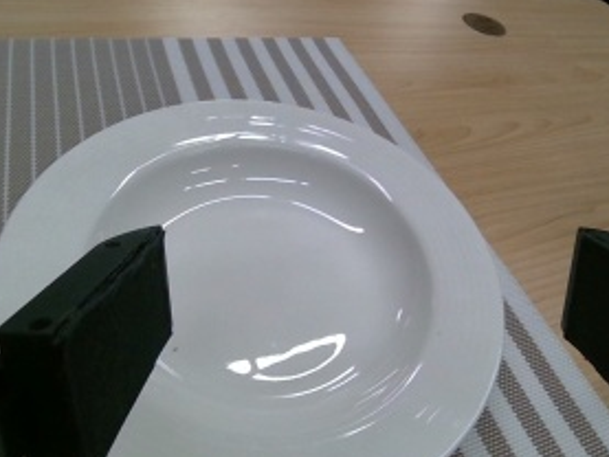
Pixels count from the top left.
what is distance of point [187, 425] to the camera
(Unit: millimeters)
164 mm or so.
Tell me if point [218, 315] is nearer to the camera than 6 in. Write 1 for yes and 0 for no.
0
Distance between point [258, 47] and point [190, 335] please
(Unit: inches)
The distance is about 10.4 in.
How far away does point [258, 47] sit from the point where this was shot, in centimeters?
Depth: 38.7 cm.
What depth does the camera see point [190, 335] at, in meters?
About 0.206 m.
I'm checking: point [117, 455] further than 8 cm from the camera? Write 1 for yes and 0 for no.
1
